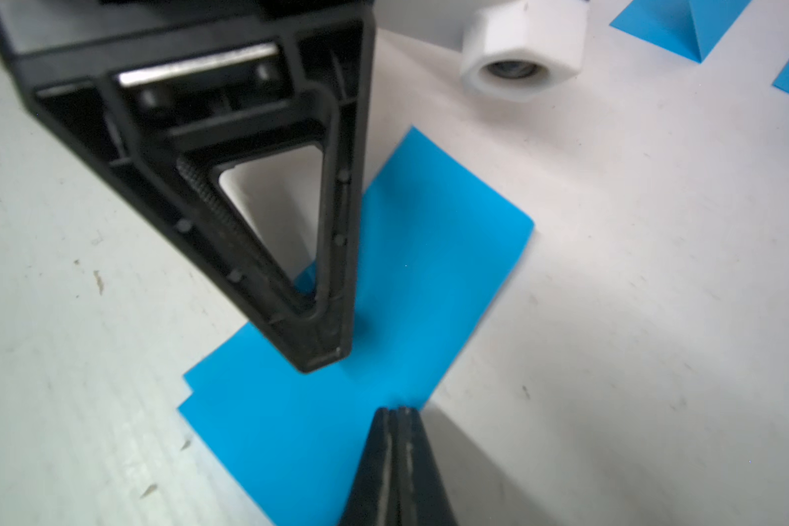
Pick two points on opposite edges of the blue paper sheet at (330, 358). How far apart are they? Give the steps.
True span ≈ 13.0 cm
Edges: (237, 479), (473, 175)
Span in the image = √((473 − 237)² + (479 − 175)²) = 385 px
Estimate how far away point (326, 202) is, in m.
0.080
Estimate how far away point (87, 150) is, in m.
0.061
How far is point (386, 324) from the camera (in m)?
0.116
